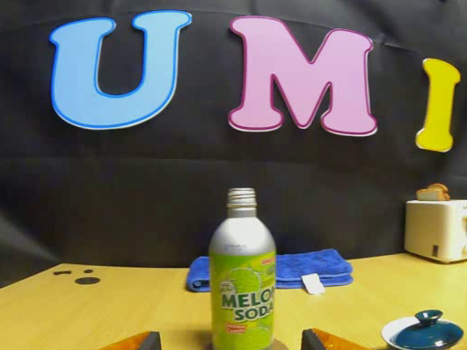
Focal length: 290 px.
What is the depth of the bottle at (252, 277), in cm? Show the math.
Physical span ≈ 5.8 cm
Edge pixels: (210, 277), (275, 277)
Span in the image = 275 - 210 = 65 px
Depth = focal length × physical span / span in the image = 290 × 5.8 / 65 = 25.9 cm
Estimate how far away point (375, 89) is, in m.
0.610
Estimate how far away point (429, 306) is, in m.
0.332
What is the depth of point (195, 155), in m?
0.606
